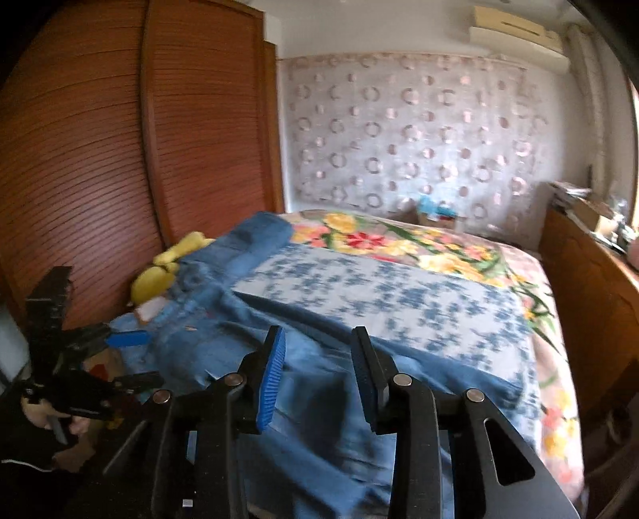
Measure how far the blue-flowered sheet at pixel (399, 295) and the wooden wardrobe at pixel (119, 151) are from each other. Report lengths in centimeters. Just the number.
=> 98.8
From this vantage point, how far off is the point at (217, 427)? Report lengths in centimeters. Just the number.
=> 5.2
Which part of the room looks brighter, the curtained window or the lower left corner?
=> the curtained window
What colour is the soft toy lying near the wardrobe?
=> yellow
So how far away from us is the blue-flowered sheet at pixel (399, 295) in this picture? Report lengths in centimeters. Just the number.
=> 40.0
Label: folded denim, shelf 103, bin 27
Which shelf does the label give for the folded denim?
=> shelf 103
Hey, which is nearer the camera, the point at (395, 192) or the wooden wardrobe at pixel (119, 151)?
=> wooden wardrobe at pixel (119, 151)
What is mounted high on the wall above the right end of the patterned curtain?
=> an air conditioner
